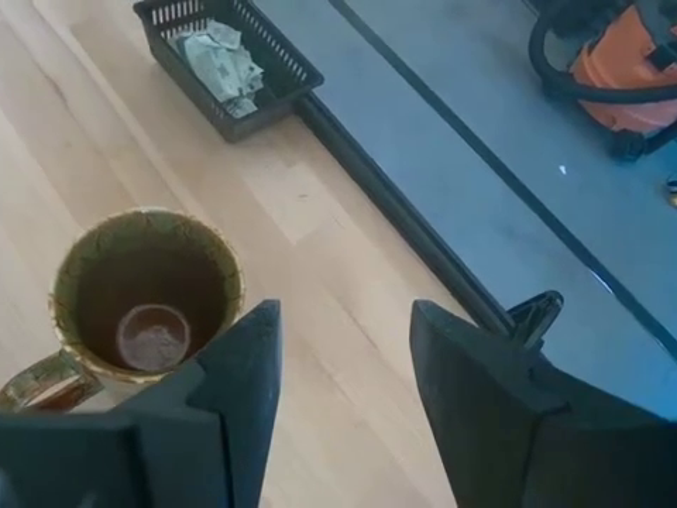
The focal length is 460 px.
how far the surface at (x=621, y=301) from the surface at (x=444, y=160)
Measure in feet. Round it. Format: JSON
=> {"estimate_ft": 3}
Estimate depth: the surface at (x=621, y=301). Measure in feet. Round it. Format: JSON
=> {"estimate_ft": 6}
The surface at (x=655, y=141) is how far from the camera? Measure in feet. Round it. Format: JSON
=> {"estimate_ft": 7}
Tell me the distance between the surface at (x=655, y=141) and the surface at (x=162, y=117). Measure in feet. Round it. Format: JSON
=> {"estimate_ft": 8}
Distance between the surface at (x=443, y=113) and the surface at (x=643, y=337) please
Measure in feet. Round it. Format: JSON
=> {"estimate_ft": 4}
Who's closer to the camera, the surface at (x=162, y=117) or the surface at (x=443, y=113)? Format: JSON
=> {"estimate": "surface at (x=162, y=117)"}
